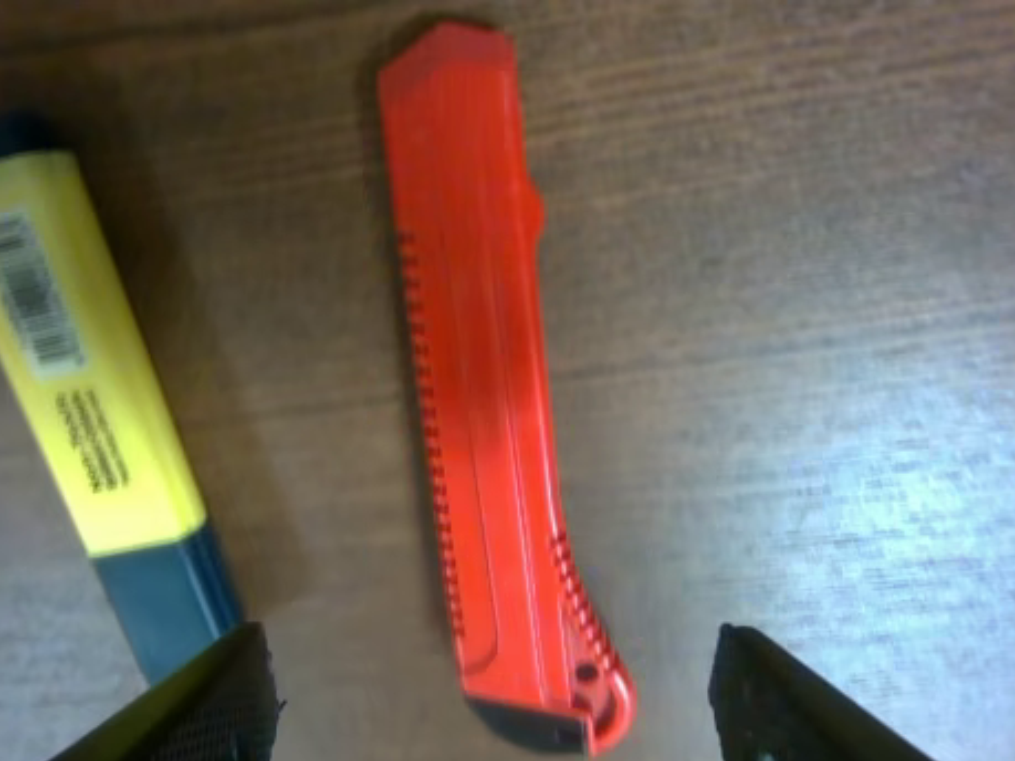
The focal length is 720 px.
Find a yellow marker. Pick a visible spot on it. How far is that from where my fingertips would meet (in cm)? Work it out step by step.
Where the fingertips would meet: pixel (496, 659), depth ≈ 9.5 cm
Yellow marker: pixel (5, 191), depth ≈ 12.3 cm
Forward = object depth − fingertip depth = 12.3 − 9.5 = 2.8 cm
Right of the fingertips ≈ -8.5 cm
Down from the fingertips ≈ -7.0 cm
Straight-line distance = √(forward² + right² + down²) = √(2.8² + (-8.5)² + (-7.0)²) = 11.4 cm
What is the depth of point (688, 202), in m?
0.133
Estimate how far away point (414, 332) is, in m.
0.134
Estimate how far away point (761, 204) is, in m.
0.133
